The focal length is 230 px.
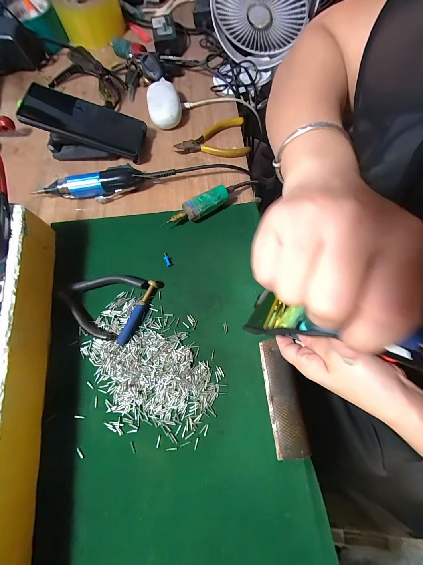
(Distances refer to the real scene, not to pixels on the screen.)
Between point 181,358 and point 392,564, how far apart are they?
787 millimetres

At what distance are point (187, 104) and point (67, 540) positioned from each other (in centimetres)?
61.4

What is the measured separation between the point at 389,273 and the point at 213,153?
1.185 ft

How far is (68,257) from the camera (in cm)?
33.6

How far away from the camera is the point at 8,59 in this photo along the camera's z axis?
1.518ft

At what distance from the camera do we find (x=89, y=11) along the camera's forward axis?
1.577 ft

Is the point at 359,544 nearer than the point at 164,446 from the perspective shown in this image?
No

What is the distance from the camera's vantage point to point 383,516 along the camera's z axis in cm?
67.4

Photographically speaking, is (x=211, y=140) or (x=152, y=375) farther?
(x=211, y=140)

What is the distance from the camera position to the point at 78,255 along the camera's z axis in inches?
13.40

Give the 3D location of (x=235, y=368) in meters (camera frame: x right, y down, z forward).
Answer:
(0.028, 0.101, 0.272)

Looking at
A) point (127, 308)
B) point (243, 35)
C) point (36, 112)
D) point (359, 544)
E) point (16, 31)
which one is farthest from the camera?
point (359, 544)

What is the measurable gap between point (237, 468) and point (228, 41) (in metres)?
0.668

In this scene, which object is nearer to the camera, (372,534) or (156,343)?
(156,343)

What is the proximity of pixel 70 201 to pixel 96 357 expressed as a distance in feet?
0.833

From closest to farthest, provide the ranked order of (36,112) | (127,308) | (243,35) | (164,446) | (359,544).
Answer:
(164,446) < (127,308) < (36,112) < (243,35) < (359,544)

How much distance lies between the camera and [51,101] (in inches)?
13.43

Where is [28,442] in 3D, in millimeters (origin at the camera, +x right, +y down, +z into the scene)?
(-187, 163, 238)

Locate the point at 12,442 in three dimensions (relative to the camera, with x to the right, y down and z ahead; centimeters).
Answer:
(-19.6, 15.7, 22.8)

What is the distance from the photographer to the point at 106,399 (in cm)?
26.8

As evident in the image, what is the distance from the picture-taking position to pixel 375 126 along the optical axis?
185 mm

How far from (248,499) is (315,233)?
0.893 feet

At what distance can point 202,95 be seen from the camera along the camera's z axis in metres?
0.424
